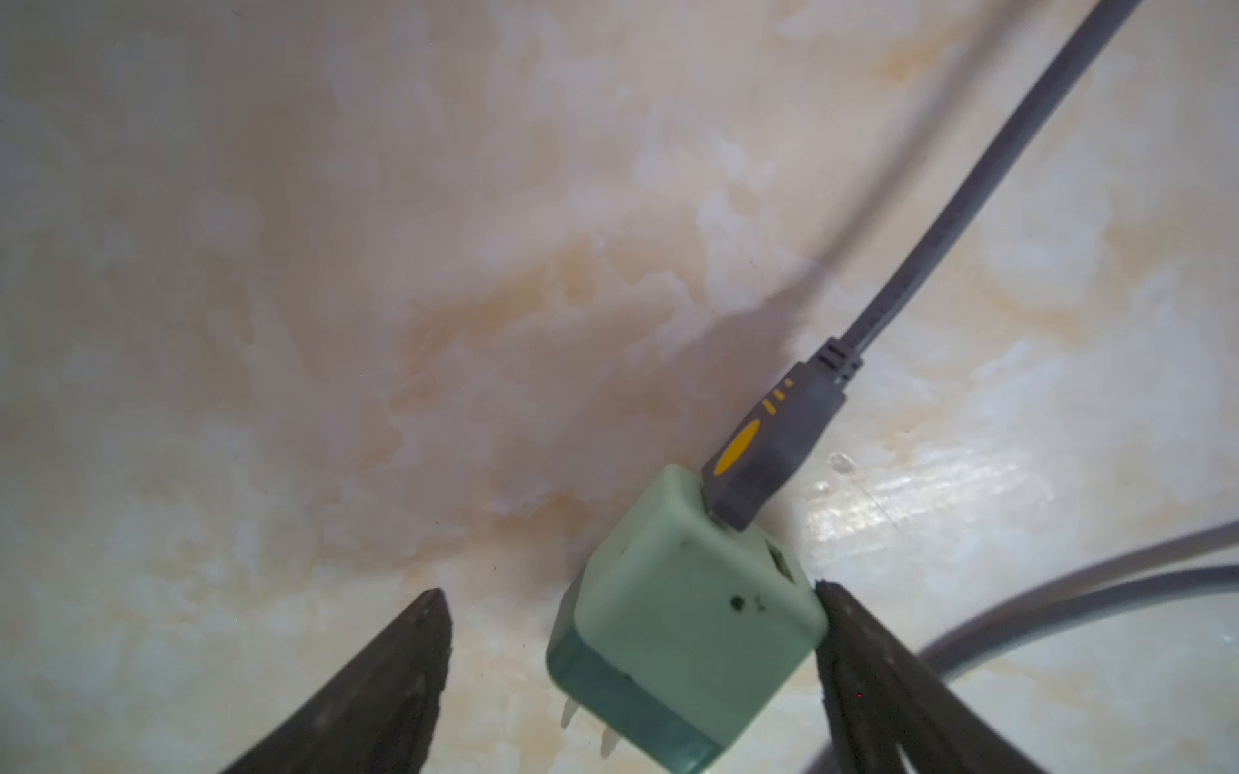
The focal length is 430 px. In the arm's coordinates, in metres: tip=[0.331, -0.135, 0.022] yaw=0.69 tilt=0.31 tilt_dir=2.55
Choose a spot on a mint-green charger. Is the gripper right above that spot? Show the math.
Mint-green charger: at (690, 616)
Where the gripper would land: (625, 616)
Error right in the image ≈ 0.013 m
Error up in the image ≈ 0.013 m
Image right, in the arm's axes = (cos(yaw), sin(yaw)) = (cos(0.69), sin(0.69)) = (0.771, 0.637)
Image up, in the arm's axes = (-sin(yaw), cos(yaw)) = (-0.637, 0.771)
Move = error right * image right + error up * image up = 0.013 * (0.771, 0.637) + 0.013 * (-0.637, 0.771) = (0.002, 0.018) m
Goal = tip + move = (0.331, -0.135) + (0.002, 0.018) = (0.333, -0.117) m
Length of the move = sqrt(0.002^2 + 0.018^2) = 0.018 m
Lined up (within 0.02 m)? 0.018 < 0.02, so yes
